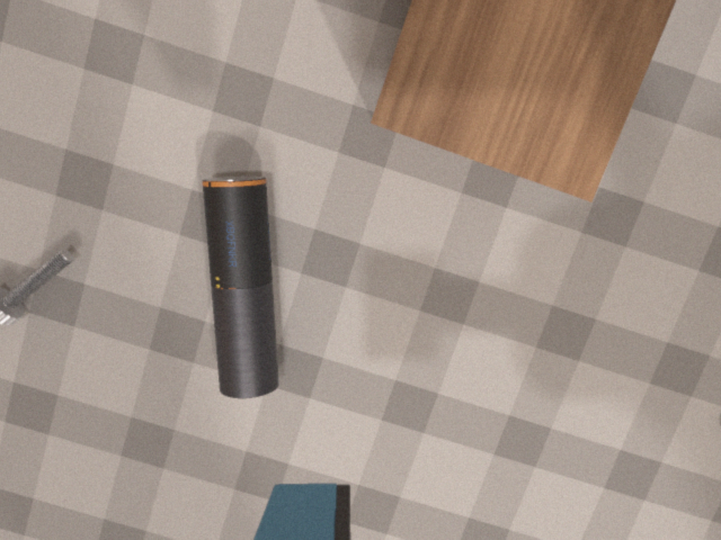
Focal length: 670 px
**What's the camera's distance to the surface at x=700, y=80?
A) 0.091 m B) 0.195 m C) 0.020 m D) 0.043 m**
B) 0.195 m

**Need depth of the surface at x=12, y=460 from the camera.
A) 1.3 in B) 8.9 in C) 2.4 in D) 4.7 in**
B) 8.9 in

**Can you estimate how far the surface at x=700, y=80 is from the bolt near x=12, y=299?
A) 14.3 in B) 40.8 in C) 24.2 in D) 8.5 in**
D) 8.5 in

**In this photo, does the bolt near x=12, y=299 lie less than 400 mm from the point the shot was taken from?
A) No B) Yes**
B) Yes

